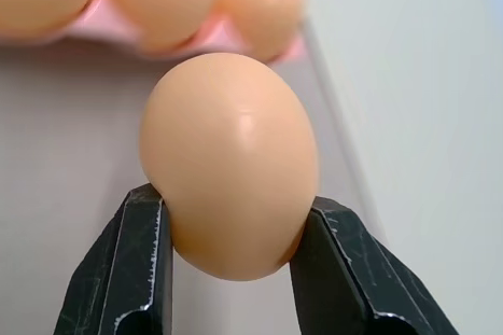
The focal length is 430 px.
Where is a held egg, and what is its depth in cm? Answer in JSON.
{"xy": [229, 178], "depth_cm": 7.7}
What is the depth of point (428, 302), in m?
0.063
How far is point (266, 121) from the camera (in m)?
0.080
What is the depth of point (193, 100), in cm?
8.1
